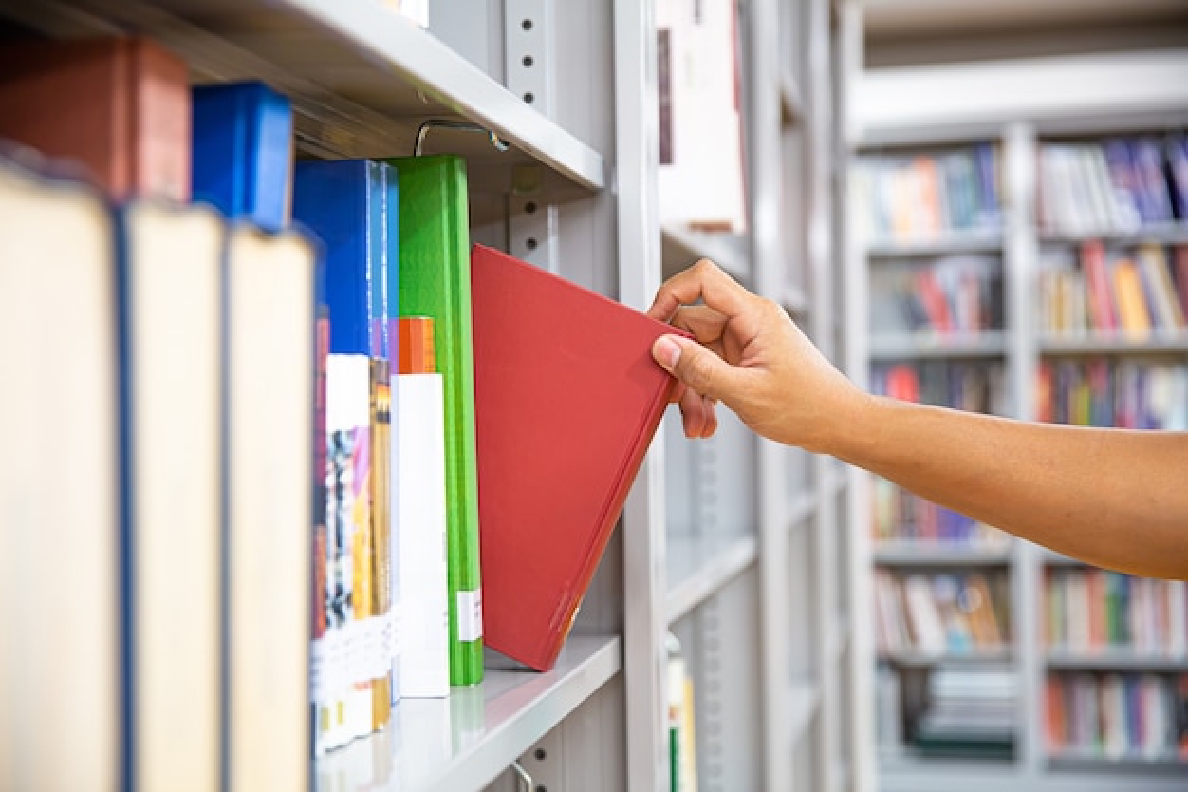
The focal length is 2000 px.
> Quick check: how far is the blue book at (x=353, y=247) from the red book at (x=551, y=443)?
~19.3 centimetres
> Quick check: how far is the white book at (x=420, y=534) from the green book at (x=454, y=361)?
~9.7 centimetres
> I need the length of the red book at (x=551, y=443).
~22.4 centimetres
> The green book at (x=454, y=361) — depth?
~110.0 centimetres
